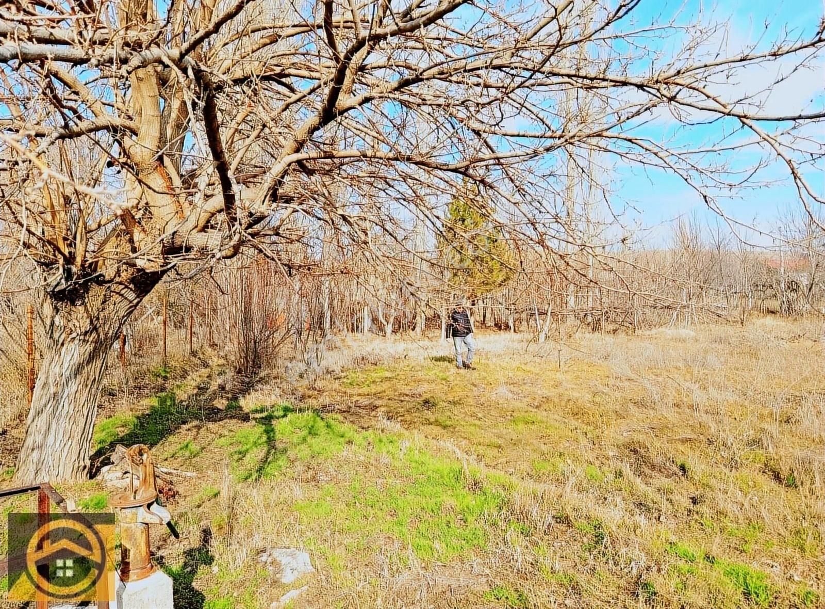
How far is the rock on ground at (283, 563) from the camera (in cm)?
316.4
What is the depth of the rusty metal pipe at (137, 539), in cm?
199.1
